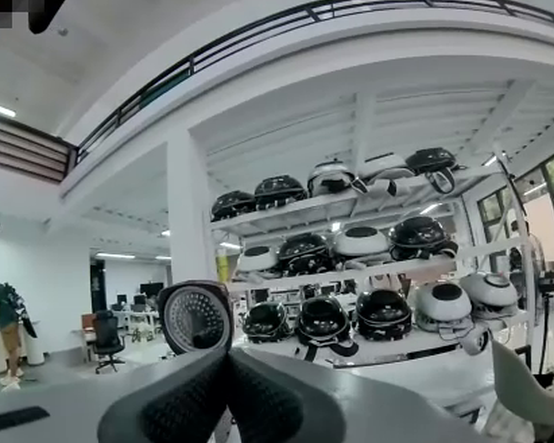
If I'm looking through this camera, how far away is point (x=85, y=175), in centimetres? 187.5 cm
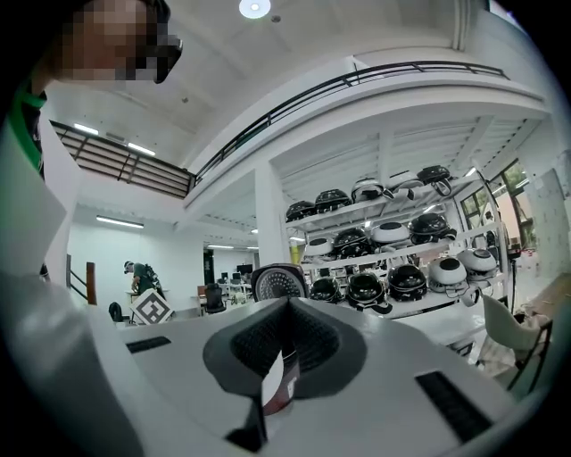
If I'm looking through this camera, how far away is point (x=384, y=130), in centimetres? 123.0 cm
